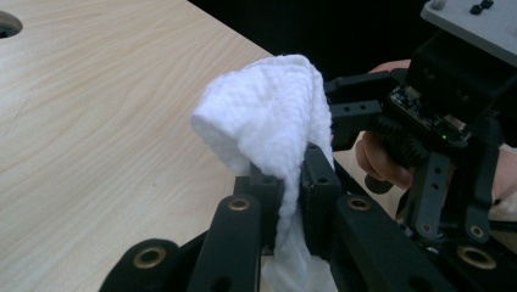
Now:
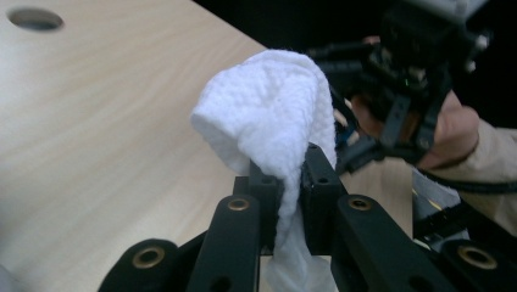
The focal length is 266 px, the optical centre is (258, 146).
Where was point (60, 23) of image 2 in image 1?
[20, 28]
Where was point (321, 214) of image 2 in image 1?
on the gripper
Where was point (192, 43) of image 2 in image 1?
[177, 45]
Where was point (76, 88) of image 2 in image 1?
[38, 109]
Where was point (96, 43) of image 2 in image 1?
[65, 51]
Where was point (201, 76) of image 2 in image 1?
[188, 84]
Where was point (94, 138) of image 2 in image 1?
[59, 172]
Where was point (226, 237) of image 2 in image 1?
on the gripper
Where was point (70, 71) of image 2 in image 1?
[31, 88]
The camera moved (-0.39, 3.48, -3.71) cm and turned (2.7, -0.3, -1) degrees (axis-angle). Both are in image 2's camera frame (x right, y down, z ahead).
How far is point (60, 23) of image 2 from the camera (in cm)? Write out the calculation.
Match in image 1: (20, 28)
Lens distortion: small
Corrected for the turn = (20, 28) rotated by (-2.7, 0.3, 1) degrees = (29, 39)
Disparity in x = 29 - 60 = -31 px
Pixels from centre = 29 - 258 = -229 px
Depth = (focal length * move right - pixels from centre * move ahead) / disparity = (266 * (-0.39) - (-229) * (-3.71)) / (-31) = (-103.74 - 849.59) / (-31) = -953.33 / (-31) = 30.8 cm
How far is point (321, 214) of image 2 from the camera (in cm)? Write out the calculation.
Match in image 1: it moves with the camera, so can't triangulate
Depth by eye ~ 7.7 cm
